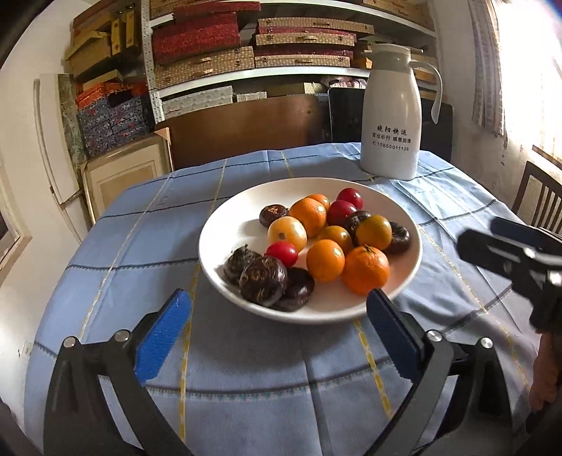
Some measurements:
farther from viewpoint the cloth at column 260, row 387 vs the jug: jug
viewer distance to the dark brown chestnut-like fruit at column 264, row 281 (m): 0.17
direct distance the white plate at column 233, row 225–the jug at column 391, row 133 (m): 0.34
